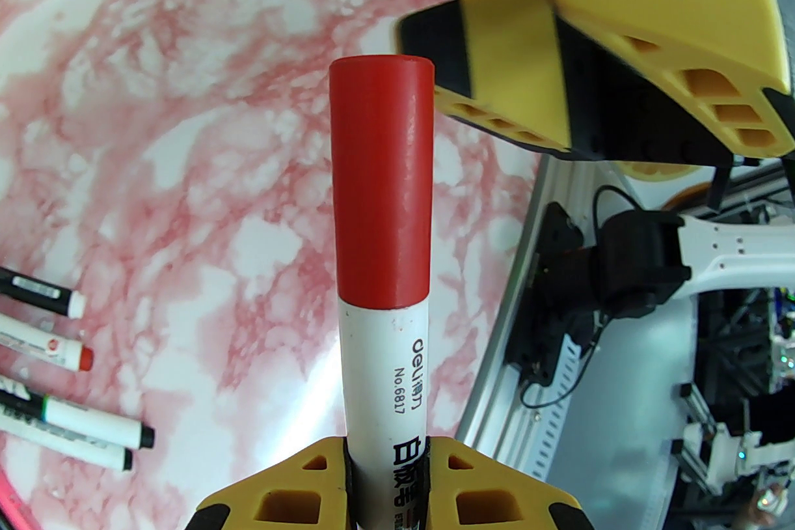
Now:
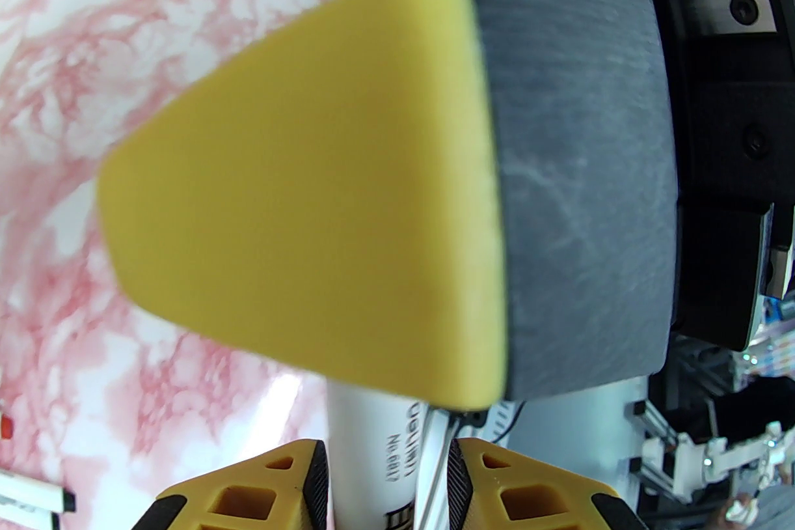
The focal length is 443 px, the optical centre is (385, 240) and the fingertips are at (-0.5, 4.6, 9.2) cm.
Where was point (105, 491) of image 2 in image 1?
[186, 427]
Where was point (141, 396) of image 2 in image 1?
[234, 329]
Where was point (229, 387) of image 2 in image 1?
[323, 325]
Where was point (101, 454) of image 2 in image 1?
[185, 388]
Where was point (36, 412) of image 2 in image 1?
[119, 343]
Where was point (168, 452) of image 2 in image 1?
[256, 388]
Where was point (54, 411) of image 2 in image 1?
[141, 342]
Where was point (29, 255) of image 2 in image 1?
[125, 186]
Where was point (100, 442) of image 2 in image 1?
[186, 375]
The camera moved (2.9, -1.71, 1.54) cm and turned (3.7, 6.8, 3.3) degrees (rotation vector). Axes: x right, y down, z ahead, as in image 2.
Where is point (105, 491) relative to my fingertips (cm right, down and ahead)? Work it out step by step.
Match in image 1: (186, 427)
Lens distortion: too large to triangulate
Depth by eye ~ 17.6 cm
Right of the camera ~ -16.0 cm
Down from the camera ~ 14.4 cm
Offset = (right, down, depth) - fingertips = (-16.0, 14.4, 17.6) - (-0.5, 4.6, 9.2) = (-15.5, 9.8, 8.4) cm
Between the fingers? no
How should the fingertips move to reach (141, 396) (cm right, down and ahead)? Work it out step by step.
Match in image 1: (234, 329)
Lens distortion: too large to triangulate
Depth by eye ~ 21.5 cm
Right of the camera ~ -14.3 cm
Down from the camera ~ 9.1 cm
Offset = (right, down, depth) - fingertips = (-14.3, 9.1, 21.5) - (-0.5, 4.6, 9.2) = (-13.8, 4.5, 12.3) cm
Between the fingers? no
